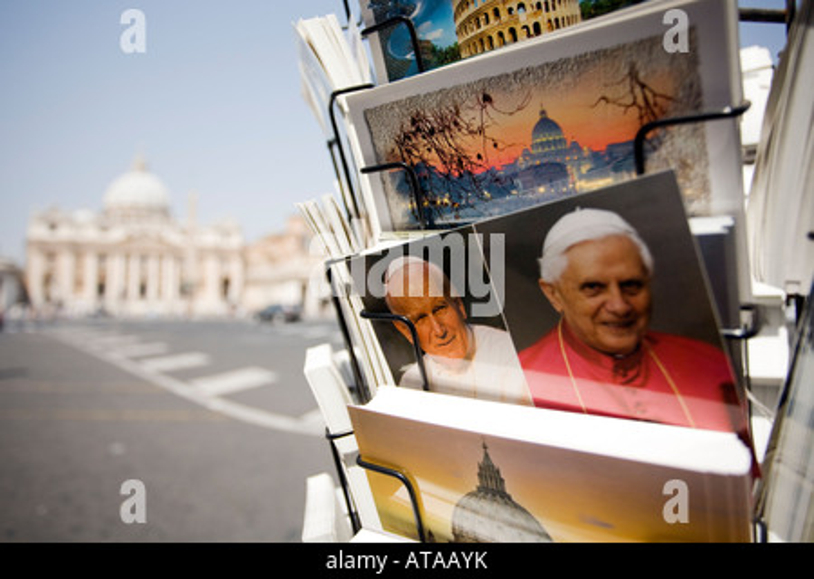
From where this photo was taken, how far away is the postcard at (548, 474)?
~192 millimeters
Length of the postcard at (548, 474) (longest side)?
~150 millimeters
